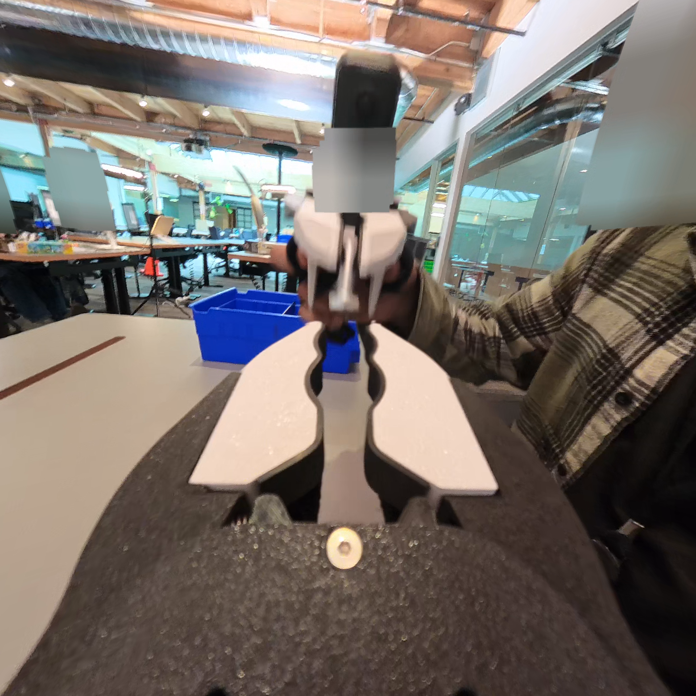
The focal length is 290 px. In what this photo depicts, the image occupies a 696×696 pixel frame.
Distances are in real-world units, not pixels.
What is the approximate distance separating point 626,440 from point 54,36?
18.612 feet

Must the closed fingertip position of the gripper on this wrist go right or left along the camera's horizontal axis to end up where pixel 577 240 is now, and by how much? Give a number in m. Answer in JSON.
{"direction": "right", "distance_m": 2.345}

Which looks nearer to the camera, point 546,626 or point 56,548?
point 546,626

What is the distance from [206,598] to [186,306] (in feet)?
13.52

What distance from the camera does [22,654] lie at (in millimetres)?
156

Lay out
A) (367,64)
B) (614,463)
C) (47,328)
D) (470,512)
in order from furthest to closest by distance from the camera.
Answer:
(47,328)
(614,463)
(367,64)
(470,512)

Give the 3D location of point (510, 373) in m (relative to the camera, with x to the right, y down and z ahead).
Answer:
(0.247, 0.039, 0.444)

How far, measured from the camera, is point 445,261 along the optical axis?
13.472 feet

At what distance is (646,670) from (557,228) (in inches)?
155.08

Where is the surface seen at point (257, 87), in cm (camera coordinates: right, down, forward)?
(-107.9, -311.3, 348.5)

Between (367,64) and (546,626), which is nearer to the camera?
(546,626)

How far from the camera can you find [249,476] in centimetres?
6.4

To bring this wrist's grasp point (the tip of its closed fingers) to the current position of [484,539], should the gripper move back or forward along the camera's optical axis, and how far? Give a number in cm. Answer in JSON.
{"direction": "back", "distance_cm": 8.9}

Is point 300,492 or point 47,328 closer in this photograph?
point 300,492

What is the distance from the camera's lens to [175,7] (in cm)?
315.6

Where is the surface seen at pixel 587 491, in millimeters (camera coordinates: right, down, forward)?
(211, 126, 257)

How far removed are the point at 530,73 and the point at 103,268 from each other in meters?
3.88

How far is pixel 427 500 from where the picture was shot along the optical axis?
0.203 ft

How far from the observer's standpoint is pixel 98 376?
439 mm

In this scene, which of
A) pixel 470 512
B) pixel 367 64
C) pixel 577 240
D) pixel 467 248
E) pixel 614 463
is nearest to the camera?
pixel 470 512

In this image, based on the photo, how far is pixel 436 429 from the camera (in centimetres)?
7.7

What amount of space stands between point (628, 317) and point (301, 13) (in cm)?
458.7

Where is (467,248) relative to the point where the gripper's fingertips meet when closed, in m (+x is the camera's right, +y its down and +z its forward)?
(1.672, -1.377, 3.941)

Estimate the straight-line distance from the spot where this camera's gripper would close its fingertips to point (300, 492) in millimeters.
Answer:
85

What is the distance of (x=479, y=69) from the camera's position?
329.0 cm

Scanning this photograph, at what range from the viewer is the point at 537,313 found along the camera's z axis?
1.329 feet

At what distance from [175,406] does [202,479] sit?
0.38m
